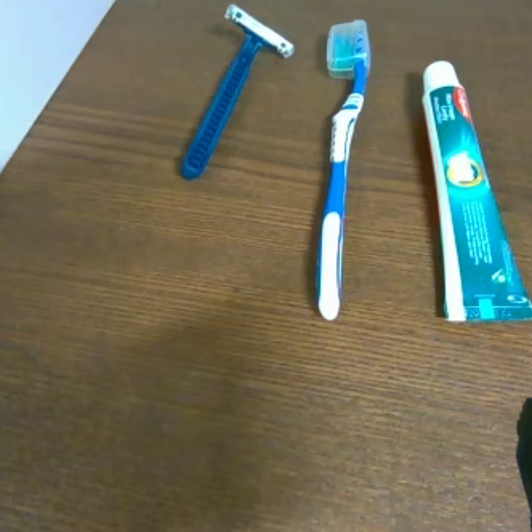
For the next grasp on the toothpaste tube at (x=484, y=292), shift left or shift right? right
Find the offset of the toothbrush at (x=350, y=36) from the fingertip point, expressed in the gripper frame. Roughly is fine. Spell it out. right: six centimetres, up: five centimetres and forward: twenty-five centimetres
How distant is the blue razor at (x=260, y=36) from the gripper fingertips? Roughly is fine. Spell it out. twenty-five centimetres
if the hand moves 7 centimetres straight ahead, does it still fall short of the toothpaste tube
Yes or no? yes
